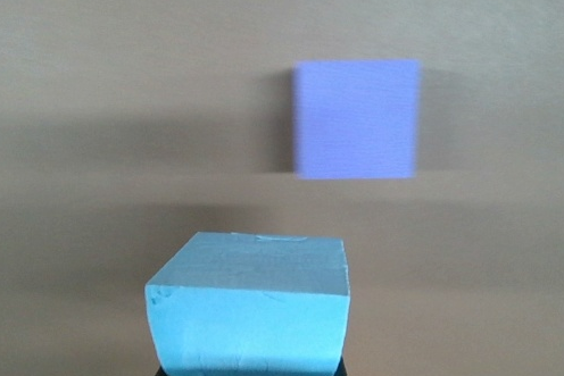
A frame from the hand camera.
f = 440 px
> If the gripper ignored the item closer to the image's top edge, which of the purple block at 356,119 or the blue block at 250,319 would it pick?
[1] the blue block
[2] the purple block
1
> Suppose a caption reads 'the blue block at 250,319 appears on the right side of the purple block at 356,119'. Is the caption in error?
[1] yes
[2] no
1
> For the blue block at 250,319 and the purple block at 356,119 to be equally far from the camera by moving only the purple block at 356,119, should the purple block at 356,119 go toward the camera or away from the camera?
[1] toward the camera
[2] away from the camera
1
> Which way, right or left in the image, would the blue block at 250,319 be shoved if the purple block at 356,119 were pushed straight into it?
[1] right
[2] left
2
